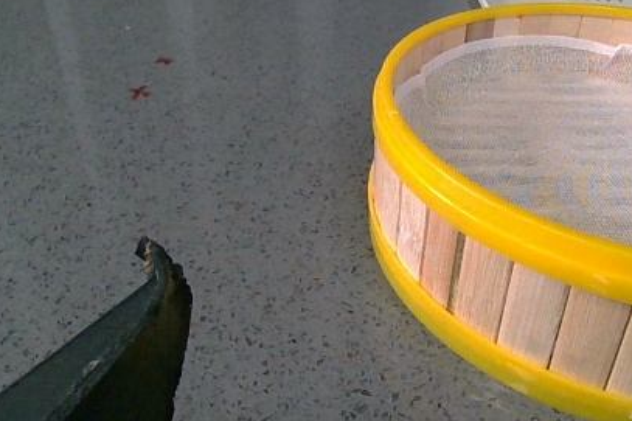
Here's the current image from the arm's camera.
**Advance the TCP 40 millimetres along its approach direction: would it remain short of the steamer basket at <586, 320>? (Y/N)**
Y

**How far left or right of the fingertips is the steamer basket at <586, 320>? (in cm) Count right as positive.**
+5.0

